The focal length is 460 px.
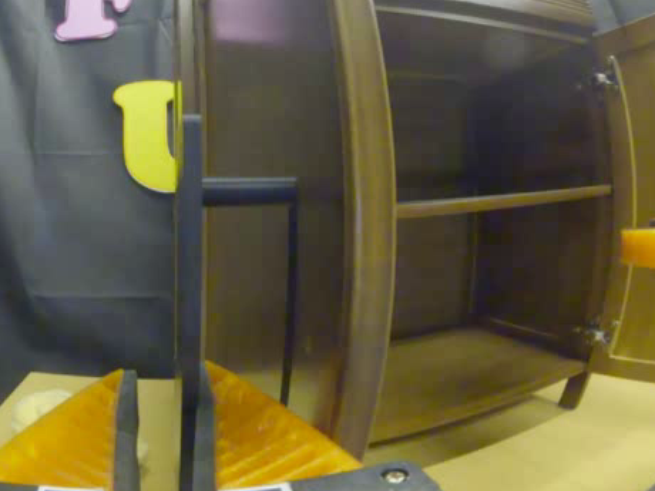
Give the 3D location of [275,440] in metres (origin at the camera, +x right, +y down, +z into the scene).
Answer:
(-0.007, 0.053, 0.101)

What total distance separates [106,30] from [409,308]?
428 mm

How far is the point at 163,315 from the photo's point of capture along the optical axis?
43.2 cm

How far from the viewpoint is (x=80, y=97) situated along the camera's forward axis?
38.6cm

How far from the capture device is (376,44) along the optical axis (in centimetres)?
9.8

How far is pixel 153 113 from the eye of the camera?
411mm

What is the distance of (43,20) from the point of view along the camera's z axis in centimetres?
35.8

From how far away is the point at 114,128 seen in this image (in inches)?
15.84

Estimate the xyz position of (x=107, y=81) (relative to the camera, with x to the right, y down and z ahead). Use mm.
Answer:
(-219, -189, 395)

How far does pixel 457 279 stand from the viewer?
36.6 cm

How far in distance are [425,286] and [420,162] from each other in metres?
0.10

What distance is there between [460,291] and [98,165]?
0.36 m

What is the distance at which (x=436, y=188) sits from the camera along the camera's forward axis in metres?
0.34

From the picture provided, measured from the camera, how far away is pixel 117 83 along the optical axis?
0.40m

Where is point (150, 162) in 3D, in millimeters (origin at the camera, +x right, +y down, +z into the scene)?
(-173, -91, 415)

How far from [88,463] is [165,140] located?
1.305ft
